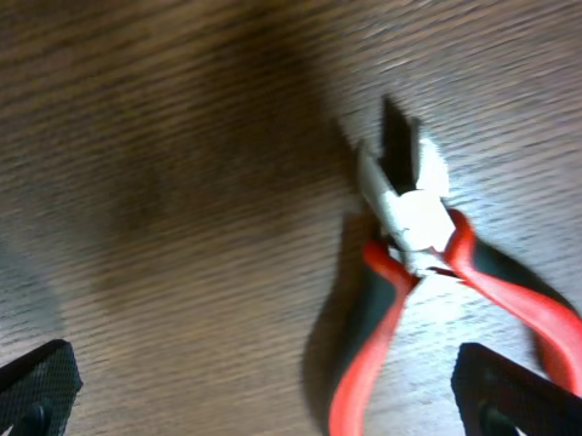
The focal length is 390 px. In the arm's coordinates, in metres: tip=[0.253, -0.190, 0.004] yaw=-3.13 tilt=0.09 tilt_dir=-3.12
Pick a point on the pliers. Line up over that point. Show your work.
Pliers: pixel (427, 244)
Where the gripper would land: (255, 320)
Error right in the picture ≈ 0.038 m
Error up in the picture ≈ 0.028 m
Picture right, in the arm's axes = (cos(yaw), sin(yaw)) = (cos(-3.13), sin(-3.13)) = (-1.000, -0.012)
Picture up, in the arm's axes = (-sin(yaw), cos(yaw)) = (0.012, -1.000)
Move = error right × picture right + error up × picture up = 0.038 × (-1.000, -0.012) + 0.028 × (0.012, -1.000) = (-0.038, -0.028) m
Target = tip + move = (0.253, -0.190) + (-0.038, -0.028) = (0.215, -0.218) m
Distance to move = √((-0.038)² + (-0.028)²) = 0.047 m
Lined up already (within 0.02 m)? 0.047 ≥ 0.02, so no
